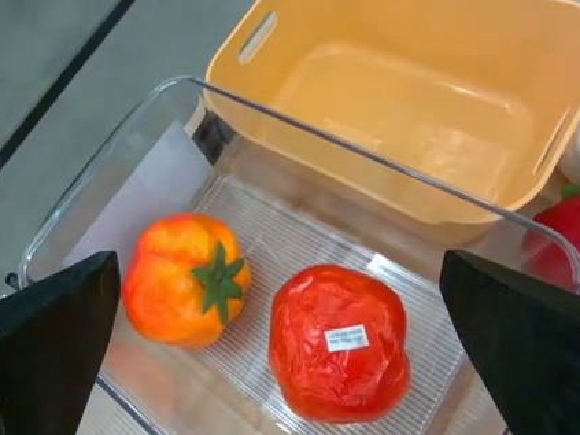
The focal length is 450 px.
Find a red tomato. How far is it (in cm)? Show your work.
Pixel: (339, 341)
Edge pixels: (270, 343), (403, 343)
Apparent size = 403 - 270 = 133 px
True size: about 6.5 cm
Distance from the camera = focal length * true size / apparent size = 450 * 6.5 / 133 = 22.0 cm
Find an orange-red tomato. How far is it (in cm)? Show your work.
Pixel: (185, 279)
Edge pixels: (169, 343), (206, 216)
Apparent size = sqrt((206 - 169)^2 + (343 - 216)^2) = 132 px
True size: about 7.6 cm
Distance from the camera = focal length * true size / apparent size = 450 * 7.6 / 132 = 25.9 cm
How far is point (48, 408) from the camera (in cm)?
7.7
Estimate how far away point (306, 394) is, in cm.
21.3
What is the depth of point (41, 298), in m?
0.080
